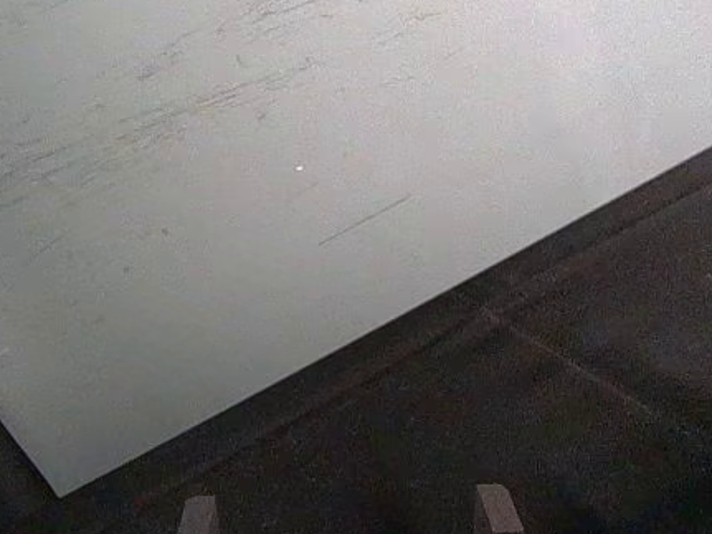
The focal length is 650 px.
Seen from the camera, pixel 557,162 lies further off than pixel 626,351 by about 19.0 inches.
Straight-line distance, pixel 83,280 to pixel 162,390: 6.1 inches.
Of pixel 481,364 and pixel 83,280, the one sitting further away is pixel 83,280.
